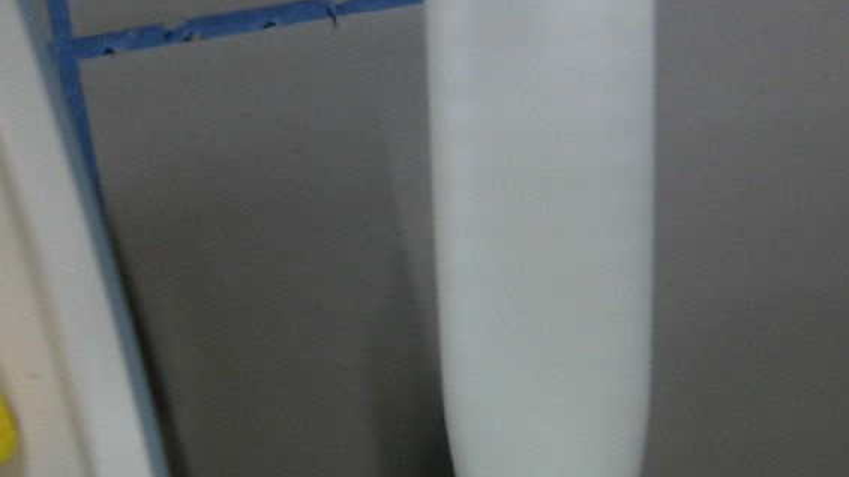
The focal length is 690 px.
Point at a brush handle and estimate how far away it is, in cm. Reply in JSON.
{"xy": [542, 57], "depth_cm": 11.6}
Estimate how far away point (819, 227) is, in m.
0.330
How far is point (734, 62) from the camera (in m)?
0.324
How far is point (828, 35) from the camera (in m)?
0.322
